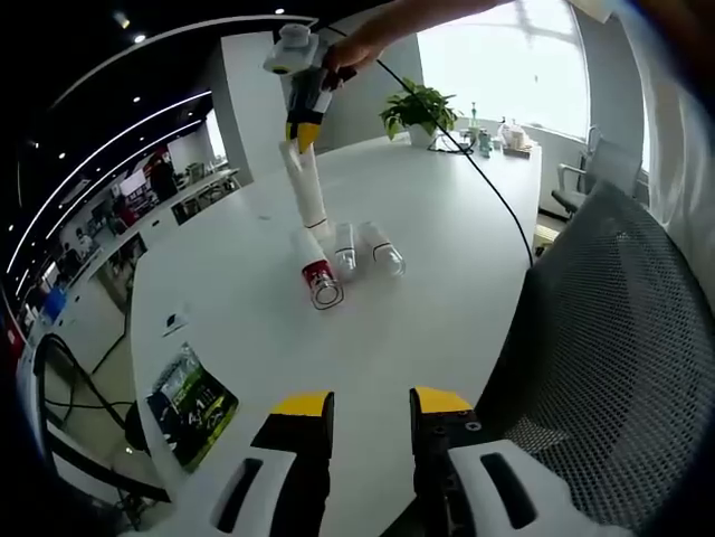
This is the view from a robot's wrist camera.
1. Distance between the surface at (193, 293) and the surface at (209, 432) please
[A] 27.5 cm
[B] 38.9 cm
[A]
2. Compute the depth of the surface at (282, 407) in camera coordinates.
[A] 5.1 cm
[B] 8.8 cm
[B]
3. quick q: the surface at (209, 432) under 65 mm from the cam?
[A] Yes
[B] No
[B]
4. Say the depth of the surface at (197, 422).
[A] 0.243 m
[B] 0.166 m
[B]
